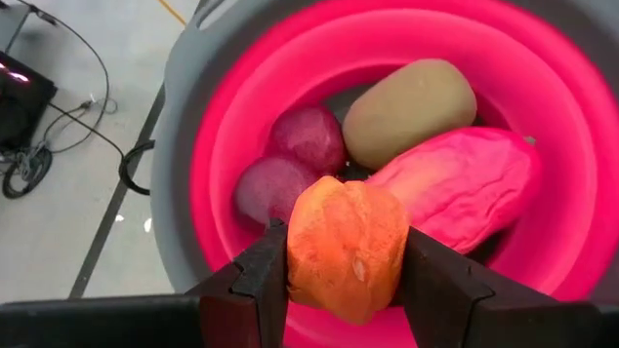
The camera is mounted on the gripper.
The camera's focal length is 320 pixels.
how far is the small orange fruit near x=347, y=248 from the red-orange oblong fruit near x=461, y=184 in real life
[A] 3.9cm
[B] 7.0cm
[B]
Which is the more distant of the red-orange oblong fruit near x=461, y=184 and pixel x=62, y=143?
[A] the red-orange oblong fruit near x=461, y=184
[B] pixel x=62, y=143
[B]
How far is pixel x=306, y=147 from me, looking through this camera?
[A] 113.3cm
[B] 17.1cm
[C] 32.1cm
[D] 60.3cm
[B]
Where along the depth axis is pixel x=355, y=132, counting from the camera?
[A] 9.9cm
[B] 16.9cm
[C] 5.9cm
[B]
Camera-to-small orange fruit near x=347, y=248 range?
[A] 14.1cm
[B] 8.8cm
[B]
